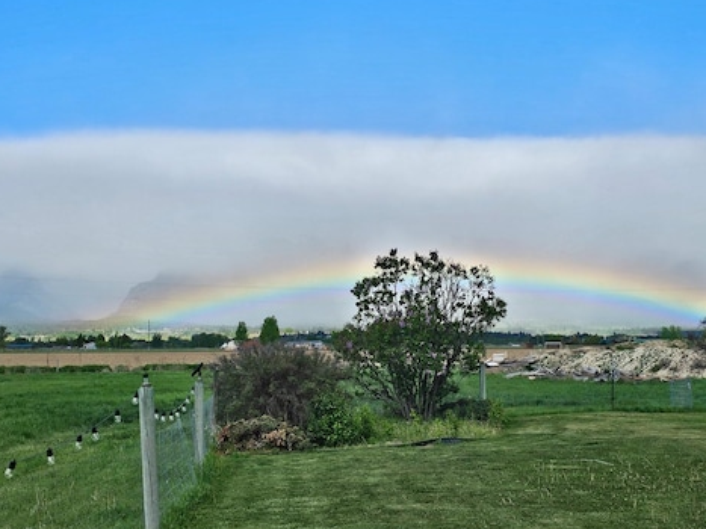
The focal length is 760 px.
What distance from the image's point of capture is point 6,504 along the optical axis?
402 inches

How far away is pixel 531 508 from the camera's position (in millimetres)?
7428

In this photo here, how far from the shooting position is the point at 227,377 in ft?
52.1

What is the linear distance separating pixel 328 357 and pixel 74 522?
344 inches

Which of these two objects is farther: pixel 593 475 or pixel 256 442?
pixel 256 442

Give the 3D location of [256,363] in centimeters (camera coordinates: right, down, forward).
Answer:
(-196, 203, 1570)

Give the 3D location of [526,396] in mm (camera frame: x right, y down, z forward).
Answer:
(6132, 4670, 26483)

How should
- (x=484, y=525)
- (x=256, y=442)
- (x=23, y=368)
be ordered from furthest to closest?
(x=23, y=368) → (x=256, y=442) → (x=484, y=525)

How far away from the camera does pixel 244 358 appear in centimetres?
1603

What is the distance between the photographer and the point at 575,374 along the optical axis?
4619 cm

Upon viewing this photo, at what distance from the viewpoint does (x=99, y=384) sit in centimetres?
4045

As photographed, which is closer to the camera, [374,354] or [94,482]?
[94,482]

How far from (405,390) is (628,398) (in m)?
13.3

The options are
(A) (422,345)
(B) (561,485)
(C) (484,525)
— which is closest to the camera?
(C) (484,525)

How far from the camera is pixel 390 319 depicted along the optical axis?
17128mm

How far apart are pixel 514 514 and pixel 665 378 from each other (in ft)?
132

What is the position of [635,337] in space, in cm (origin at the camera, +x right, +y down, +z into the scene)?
(2361, 613, 6225)

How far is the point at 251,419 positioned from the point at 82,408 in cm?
1288

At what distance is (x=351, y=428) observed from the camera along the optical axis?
1470 cm

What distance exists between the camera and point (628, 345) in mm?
55381

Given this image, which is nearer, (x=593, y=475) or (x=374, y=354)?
(x=593, y=475)

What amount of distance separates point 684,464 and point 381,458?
436 centimetres

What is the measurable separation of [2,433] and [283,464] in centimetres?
1105
